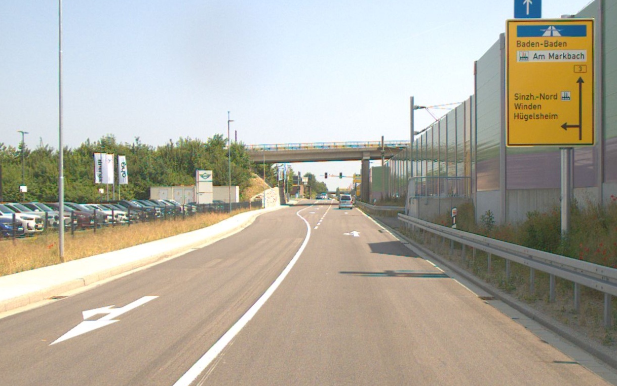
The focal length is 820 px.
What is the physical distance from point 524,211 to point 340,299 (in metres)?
12.2

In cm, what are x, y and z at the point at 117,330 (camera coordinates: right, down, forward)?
(-247, 170, 1076)

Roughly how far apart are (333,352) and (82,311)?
5497mm

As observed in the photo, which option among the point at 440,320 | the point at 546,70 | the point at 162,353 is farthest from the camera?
the point at 546,70

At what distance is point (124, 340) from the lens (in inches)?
386

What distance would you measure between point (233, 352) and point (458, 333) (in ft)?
9.91

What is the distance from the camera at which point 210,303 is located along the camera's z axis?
43.2ft

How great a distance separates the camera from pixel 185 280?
1759cm

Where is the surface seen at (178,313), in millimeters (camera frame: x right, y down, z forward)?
(-1934, 1699, 12262)

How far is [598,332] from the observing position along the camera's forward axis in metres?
9.82

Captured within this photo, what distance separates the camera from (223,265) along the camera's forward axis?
21404mm

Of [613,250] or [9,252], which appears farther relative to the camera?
[9,252]

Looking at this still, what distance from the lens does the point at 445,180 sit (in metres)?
42.3

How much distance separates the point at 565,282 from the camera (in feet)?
43.8

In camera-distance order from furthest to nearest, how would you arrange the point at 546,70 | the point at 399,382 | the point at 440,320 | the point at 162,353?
the point at 546,70, the point at 440,320, the point at 162,353, the point at 399,382

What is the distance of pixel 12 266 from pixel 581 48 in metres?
13.3

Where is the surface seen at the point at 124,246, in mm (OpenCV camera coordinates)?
(-5972, 1664, 27033)

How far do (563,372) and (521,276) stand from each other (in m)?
7.92

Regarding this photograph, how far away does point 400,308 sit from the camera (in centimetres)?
1258

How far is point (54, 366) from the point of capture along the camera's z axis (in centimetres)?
838

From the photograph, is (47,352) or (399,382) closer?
(399,382)

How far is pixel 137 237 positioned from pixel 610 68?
17776mm

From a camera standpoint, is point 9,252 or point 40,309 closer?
point 40,309
